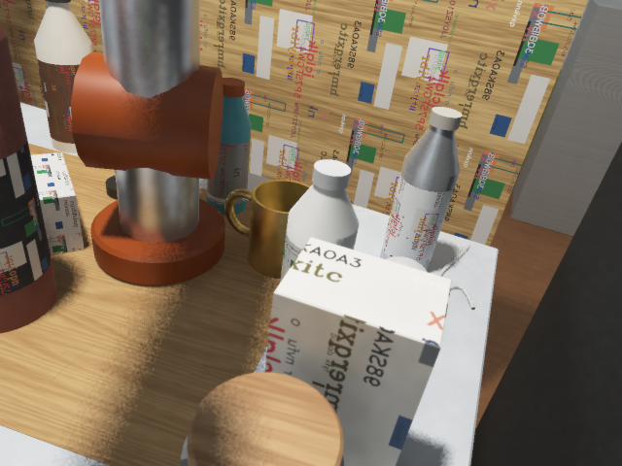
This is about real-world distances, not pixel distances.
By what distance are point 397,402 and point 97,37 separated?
0.96 meters

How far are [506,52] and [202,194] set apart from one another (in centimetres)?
47.9

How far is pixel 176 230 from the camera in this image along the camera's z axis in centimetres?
49.4

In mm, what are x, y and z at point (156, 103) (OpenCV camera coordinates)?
(-129, -109, 413)

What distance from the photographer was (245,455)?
0.22m

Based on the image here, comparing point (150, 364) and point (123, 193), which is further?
point (123, 193)

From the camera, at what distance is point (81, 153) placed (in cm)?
42.9

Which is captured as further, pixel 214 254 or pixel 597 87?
pixel 597 87

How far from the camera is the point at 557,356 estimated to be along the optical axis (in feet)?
1.68

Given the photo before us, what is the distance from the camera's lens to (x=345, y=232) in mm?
403

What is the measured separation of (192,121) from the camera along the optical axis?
1.364 ft

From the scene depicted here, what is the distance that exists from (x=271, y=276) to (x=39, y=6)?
2.749 feet

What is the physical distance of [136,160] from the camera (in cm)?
43.4

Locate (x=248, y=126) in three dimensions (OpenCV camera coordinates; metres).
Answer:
(-0.072, -0.123, 0.569)

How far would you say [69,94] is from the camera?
65.8 centimetres

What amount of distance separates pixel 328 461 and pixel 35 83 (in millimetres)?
1139

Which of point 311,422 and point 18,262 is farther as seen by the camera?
point 18,262
